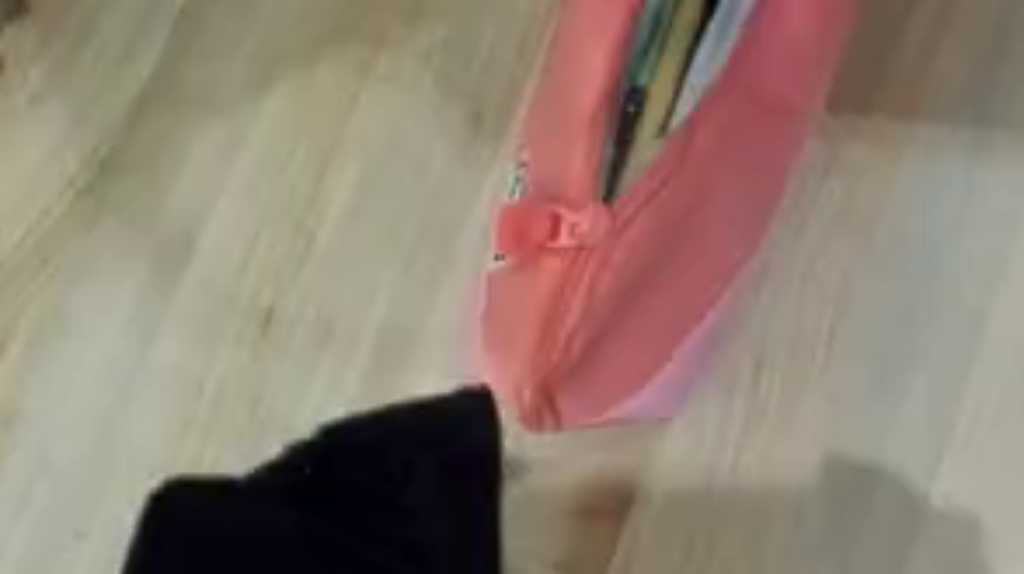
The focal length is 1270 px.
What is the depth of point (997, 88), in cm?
45.3
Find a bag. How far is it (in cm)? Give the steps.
Position in the image: (632, 217)
Endpoints: (549, 49), (810, 136)
Size in the image = sqrt((810 - 549)**2 + (136 - 49)**2) = 275 px
Actual size ~ 8.4 cm
Distance from the camera = focal length * actual size / size in the image = 1270 * 8.4 / 275 = 38.8 cm
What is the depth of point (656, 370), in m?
0.41
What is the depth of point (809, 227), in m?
0.45
